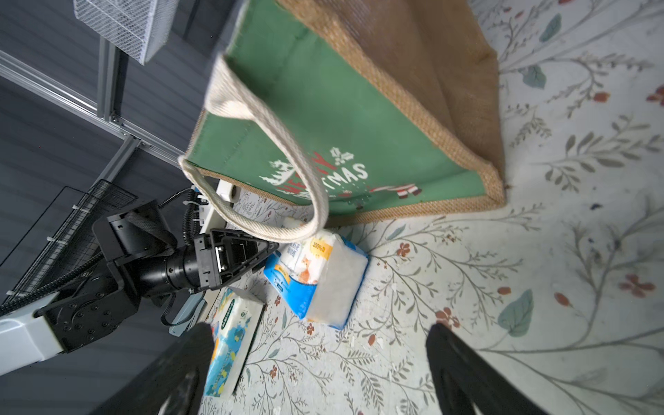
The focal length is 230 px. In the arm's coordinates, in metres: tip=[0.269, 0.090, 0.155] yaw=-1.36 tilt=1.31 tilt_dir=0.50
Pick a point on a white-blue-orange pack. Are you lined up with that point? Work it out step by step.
White-blue-orange pack: pixel (323, 280)
Going straight down, the gripper lands at: (470, 377)
Error right in the image ≈ -0.098 m
Error up in the image ≈ 0.083 m
Image right, in the arm's axes = (cos(yaw), sin(yaw)) = (cos(-1.36), sin(-1.36)) = (0.209, -0.978)
Image up, in the arm's axes = (-sin(yaw), cos(yaw)) = (0.978, 0.209)
Move = error right × image right + error up × image up = -0.098 × (0.209, -0.978) + 0.083 × (0.978, 0.209) = (0.061, 0.113) m
Target = tip + move = (0.269, 0.090) + (0.061, 0.113) = (0.330, 0.203) m
Distance to move = √(0.061² + 0.113²) = 0.128 m
Lined up (within 0.02 m)? 0.128 ≥ 0.02, so no
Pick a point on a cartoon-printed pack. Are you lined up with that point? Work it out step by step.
Cartoon-printed pack: pixel (230, 345)
Going straight down, the gripper lands at: (470, 377)
Error right in the image ≈ -0.334 m
Error up in the image ≈ 0.063 m
Image right, in the arm's axes = (cos(yaw), sin(yaw)) = (cos(-1.36), sin(-1.36)) = (0.209, -0.978)
Image up, in the arm's axes = (-sin(yaw), cos(yaw)) = (0.978, 0.209)
Move = error right × image right + error up × image up = -0.334 × (0.209, -0.978) + 0.063 × (0.978, 0.209) = (-0.008, 0.340) m
Target = tip + move = (0.269, 0.090) + (-0.008, 0.340) = (0.261, 0.430) m
Distance to move = √((-0.008)² + 0.340²) = 0.340 m
Lined up (within 0.02 m)? 0.340 ≥ 0.02, so no
